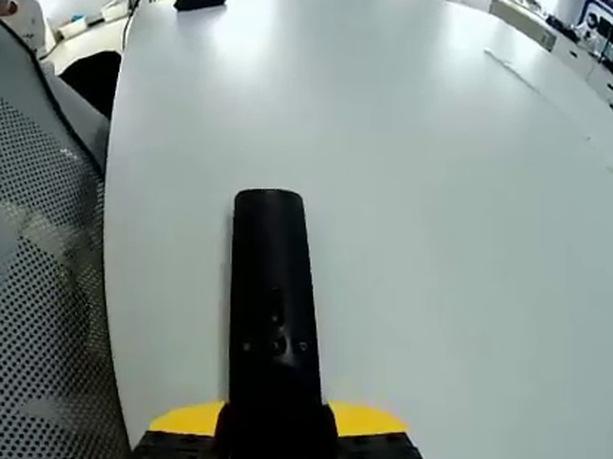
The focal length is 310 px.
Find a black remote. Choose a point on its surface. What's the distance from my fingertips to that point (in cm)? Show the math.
Where the fingertips would meet: pixel (301, 390), depth ≈ 12.8 cm
Black remote: pixel (281, 419), depth ≈ 10.9 cm
Ahead = object depth - fingertip depth = 10.9 - 12.8 = -1.9 cm
Right of the fingertips ≈ -0.9 cm
Down from the fingertips ≈ 0.5 cm
Straight-line distance = sqrt(ahead^2 + right^2 + down^2) = sqrt((-1.9)^2 + (-0.9)^2 + 0.5^2) = 2.2 cm
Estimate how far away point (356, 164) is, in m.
0.194
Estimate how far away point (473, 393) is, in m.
0.123
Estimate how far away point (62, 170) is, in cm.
17.4
